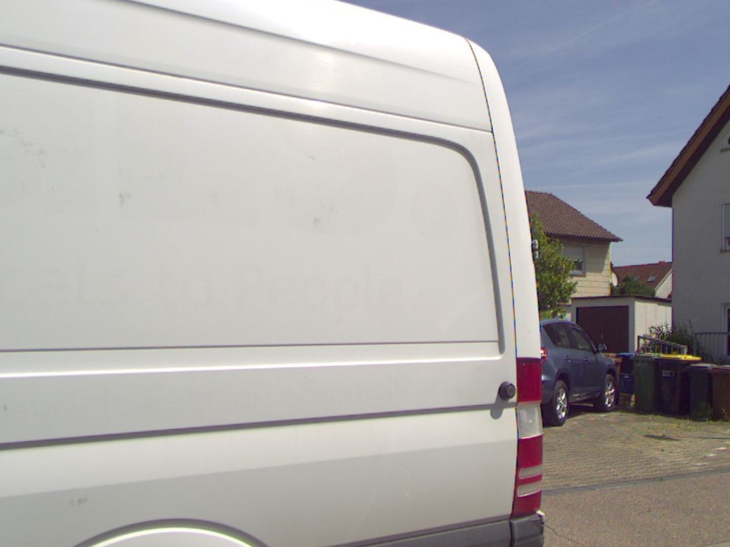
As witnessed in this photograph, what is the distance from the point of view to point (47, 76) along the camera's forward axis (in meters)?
2.05

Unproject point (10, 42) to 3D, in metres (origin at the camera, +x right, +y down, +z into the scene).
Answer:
(-0.92, -0.58, 2.02)

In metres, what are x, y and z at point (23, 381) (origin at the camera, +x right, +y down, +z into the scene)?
(-0.87, 0.27, 1.91)

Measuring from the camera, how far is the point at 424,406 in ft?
8.31

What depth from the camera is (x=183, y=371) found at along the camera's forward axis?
2.10 m

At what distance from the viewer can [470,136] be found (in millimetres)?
2765

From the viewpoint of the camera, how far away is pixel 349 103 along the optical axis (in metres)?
2.51

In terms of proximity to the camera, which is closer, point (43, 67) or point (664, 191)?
point (43, 67)

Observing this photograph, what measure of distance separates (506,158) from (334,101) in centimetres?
71

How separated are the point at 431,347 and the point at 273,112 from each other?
91 cm

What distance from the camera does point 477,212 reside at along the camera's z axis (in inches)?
107

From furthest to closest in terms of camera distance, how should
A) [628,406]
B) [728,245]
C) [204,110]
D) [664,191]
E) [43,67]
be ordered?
[664,191] → [728,245] → [628,406] → [204,110] → [43,67]

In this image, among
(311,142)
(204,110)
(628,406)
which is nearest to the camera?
(204,110)

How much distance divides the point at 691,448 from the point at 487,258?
24.6 ft

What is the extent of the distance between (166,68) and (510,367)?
1.54 meters

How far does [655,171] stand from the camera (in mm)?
22007

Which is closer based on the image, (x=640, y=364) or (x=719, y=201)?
(x=640, y=364)

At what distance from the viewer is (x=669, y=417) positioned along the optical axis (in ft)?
38.8

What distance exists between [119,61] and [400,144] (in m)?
0.94

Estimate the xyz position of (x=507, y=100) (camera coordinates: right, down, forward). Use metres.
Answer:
(0.52, -0.60, 2.74)

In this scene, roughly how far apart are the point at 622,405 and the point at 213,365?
12.6 metres

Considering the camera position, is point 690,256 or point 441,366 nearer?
point 441,366

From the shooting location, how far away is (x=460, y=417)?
103 inches
